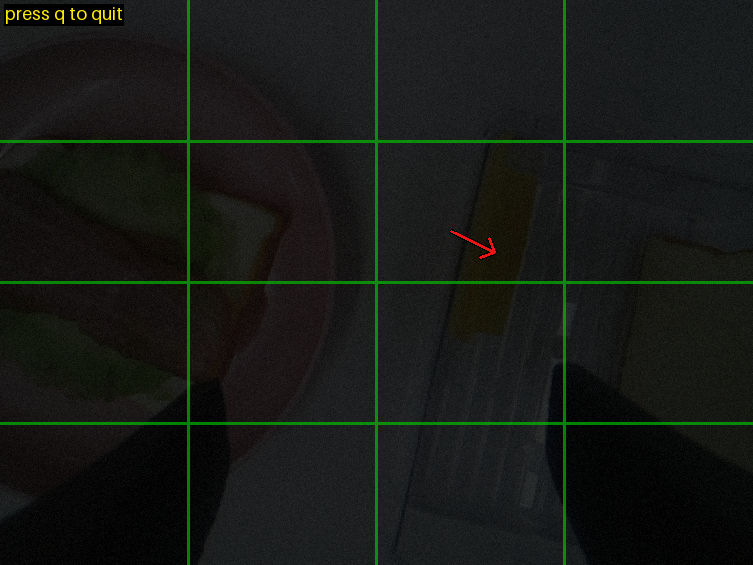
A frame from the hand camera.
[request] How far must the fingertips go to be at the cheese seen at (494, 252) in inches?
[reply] 6.6 inches
